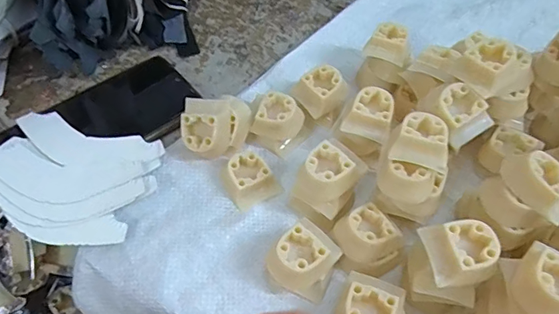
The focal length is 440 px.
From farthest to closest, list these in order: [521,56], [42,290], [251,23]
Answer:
[251,23], [42,290], [521,56]

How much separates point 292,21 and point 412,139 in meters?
0.227

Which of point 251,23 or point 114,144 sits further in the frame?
point 251,23

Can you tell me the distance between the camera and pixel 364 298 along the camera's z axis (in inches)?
11.05

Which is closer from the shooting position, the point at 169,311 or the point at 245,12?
the point at 169,311

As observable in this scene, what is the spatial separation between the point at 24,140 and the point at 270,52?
0.752 ft

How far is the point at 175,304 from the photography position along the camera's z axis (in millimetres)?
294

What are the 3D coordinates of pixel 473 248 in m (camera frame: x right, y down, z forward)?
(0.120, 0.057, 0.274)

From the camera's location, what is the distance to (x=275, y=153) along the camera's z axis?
0.370 metres

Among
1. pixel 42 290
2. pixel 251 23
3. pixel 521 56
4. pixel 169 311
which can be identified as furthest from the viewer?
pixel 251 23

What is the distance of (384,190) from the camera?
300mm

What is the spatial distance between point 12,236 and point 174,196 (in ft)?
0.562

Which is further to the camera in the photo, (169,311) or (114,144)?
(114,144)

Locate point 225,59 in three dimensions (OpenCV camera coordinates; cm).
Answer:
(-5.2, -9.4, 43.0)

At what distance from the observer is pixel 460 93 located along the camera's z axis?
327 mm

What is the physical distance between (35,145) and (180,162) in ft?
0.364

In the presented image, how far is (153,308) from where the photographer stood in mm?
296

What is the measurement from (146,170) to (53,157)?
0.233 feet

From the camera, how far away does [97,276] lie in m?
0.313

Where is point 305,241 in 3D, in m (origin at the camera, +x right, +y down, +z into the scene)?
(0.018, 0.057, 0.299)

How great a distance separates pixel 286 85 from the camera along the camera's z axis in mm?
416

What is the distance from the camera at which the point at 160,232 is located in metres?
0.323

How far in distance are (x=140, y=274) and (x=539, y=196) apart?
26.5 centimetres
